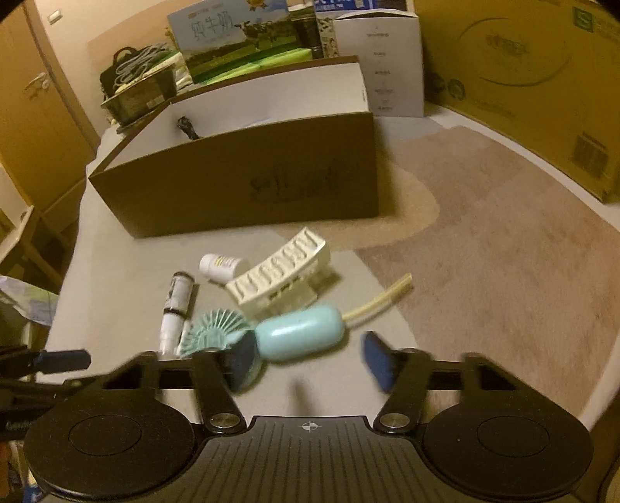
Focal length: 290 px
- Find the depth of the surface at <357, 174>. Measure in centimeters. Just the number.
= 25.6
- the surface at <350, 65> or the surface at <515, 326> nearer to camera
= surface at <515, 326>
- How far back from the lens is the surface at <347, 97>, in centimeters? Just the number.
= 40.7
